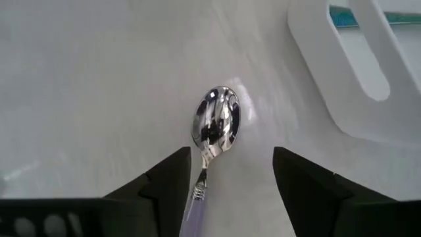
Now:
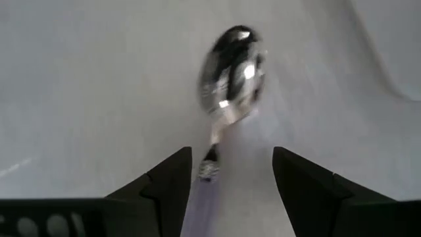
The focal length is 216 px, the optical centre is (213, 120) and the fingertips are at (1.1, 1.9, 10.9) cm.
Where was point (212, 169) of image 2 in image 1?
[202, 190]
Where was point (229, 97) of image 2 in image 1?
[213, 140]
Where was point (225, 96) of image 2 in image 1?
[211, 139]
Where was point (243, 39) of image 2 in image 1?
[225, 96]
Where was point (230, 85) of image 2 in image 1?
[215, 129]
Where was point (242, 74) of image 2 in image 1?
[223, 121]
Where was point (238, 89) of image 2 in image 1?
[220, 135]
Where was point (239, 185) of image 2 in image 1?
[225, 202]
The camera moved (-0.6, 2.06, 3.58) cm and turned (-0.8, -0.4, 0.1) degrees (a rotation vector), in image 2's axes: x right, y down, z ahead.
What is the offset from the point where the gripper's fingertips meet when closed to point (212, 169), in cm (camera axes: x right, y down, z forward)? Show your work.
In image 1: (202, 190)
Lens distortion: small
Without the rotation = (202, 190) rotated by (0.8, 0.4, -0.1) degrees = (204, 187)
Parallax in y = 187 - 169 = 18 px
Pixels from centre = 187 - 120 = 67 px
Depth = (focal length * move down - pixels from centre * move ahead) / parallax = (216 * 2.06 - 67 * 3.58) / 18 = (444.96 - 239.86) / 18 = 205.1 / 18 = 11.4 cm
Right of the camera = (x - centre x) * depth / focal length = (212 - 213) * 11.4 / 216 = -0.1 cm
Down from the camera = (y - centre y) * depth / focal length = (169 - 120) * 11.4 / 216 = 2.6 cm
Offset = (right, down, depth) - fingertips = (-0.1, 2.6, 11.4) - (1.1, 1.9, 10.9) = (-1.2, 0.7, 0.5) cm
Between the fingers? yes
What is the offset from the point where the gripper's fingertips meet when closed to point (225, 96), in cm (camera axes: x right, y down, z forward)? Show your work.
In image 1: (211, 139)
Lens distortion: small
Without the rotation = (211, 139) rotated by (0.8, 0.4, -0.1) degrees = (213, 136)
Parallax in y = 136 - 96 = 40 px
Pixels from centre = 136 - 120 = 16 px
Depth = (focal length * move down - pixels from centre * move ahead) / parallax = (216 * 2.06 - 16 * 3.58) / 40 = (444.96 - 57.28) / 40 = 387.68 / 40 = 9.7 cm
Right of the camera = (x - centre x) * depth / focal length = (225 - 213) * 9.7 / 216 = 0.5 cm
Down from the camera = (y - centre y) * depth / focal length = (96 - 120) * 9.7 / 216 = -1.1 cm
Offset = (right, down, depth) - fingertips = (0.5, -1.1, 9.7) - (1.1, 1.9, 10.9) = (-0.6, -3.0, -1.2) cm
Between the fingers? no
